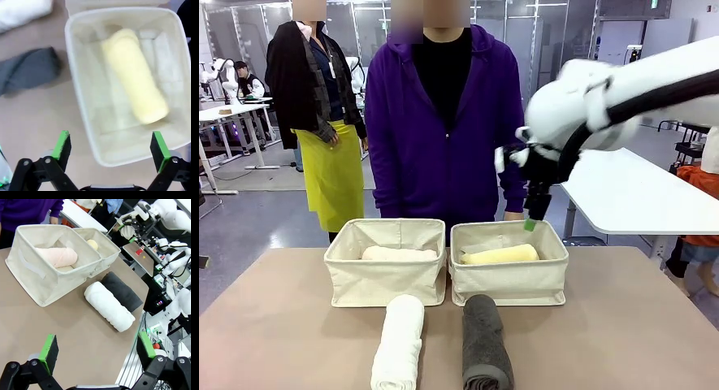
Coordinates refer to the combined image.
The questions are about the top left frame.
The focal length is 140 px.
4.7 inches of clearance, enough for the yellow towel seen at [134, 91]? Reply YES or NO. YES
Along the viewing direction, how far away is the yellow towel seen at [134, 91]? 304 millimetres
